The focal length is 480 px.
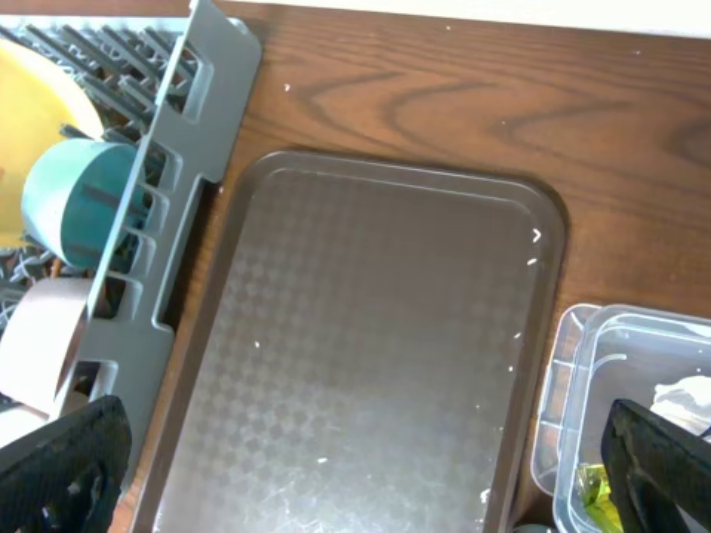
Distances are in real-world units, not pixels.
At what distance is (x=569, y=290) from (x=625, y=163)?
11.3cm

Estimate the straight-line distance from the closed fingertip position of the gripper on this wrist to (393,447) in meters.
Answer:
0.309

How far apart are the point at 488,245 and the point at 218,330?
0.256 metres

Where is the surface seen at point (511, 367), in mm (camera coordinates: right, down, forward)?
(121, 78, 369)

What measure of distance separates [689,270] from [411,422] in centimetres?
23.8

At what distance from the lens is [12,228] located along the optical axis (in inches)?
17.44

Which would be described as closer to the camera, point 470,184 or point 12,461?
point 12,461

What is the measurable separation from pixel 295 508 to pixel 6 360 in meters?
0.265

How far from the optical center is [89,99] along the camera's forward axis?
0.482m

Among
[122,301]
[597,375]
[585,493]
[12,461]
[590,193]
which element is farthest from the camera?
[122,301]

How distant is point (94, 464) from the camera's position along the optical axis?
85 mm

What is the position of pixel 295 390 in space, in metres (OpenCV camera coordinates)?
(-0.052, 0.107, 0.417)

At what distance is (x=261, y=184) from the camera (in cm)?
47.4

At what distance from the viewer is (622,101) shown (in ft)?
1.284

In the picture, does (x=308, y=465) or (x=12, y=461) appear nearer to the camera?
(x=12, y=461)

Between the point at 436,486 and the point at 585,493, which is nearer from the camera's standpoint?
the point at 585,493

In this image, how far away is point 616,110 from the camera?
39.1 cm

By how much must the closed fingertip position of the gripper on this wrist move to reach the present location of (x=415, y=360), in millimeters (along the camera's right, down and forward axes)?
(48, 42, 297)

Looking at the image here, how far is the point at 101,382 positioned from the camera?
405mm

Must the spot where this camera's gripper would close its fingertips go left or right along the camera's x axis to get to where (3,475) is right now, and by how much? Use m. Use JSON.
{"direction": "left", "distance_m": 0.050}

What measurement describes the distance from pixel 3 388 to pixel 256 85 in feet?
1.190

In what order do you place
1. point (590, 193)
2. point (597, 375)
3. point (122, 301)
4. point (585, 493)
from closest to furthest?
point (585, 493)
point (597, 375)
point (590, 193)
point (122, 301)

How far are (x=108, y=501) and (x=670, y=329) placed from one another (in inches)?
13.81

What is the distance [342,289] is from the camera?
0.424 metres

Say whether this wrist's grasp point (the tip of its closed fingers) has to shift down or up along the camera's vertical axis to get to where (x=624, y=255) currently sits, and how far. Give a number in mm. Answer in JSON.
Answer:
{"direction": "up", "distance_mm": 43}

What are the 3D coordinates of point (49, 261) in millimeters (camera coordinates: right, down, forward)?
(-330, -6, 518)

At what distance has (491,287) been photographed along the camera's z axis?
15.24 inches
